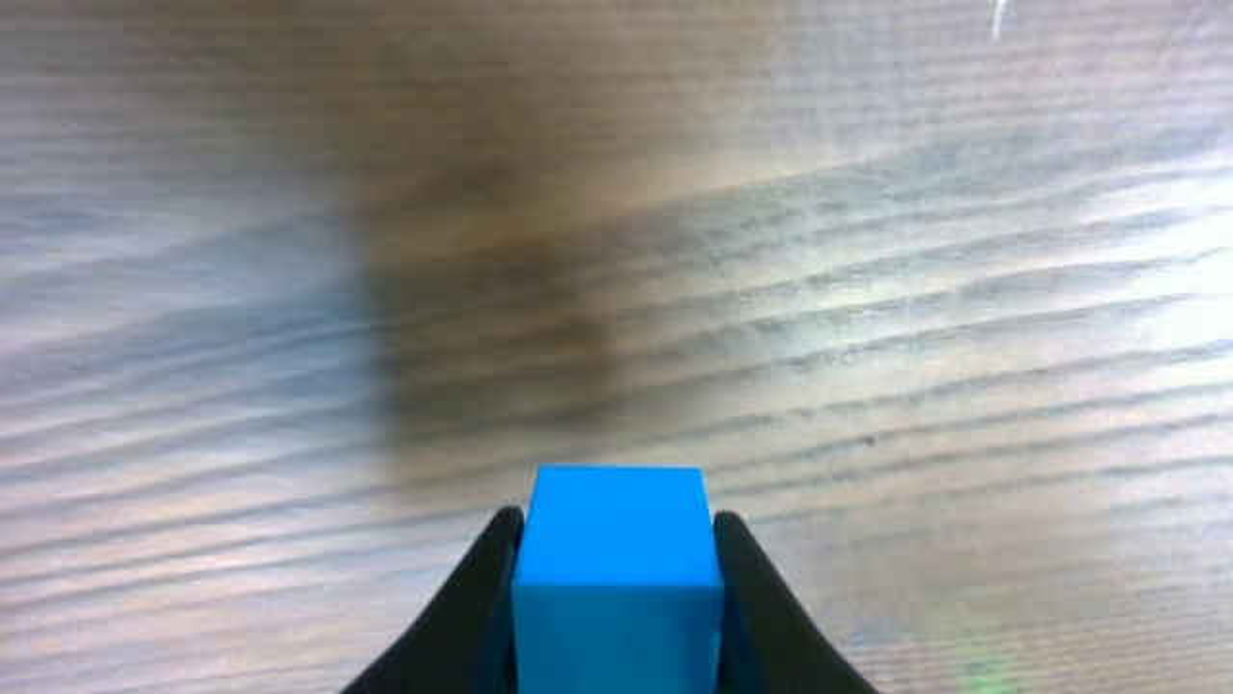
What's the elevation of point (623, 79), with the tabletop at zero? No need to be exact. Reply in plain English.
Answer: Point (623, 79) is 0.00m above the tabletop.
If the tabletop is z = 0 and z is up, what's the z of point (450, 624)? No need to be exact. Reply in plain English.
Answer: Measured up from the tabletop, point (450, 624) is at 0.06m.
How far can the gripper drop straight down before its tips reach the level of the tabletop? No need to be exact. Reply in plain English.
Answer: The fingertips are 0.03m off the tabletop.
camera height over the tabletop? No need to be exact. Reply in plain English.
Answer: The lens's height over the tabletop is 0.11m.
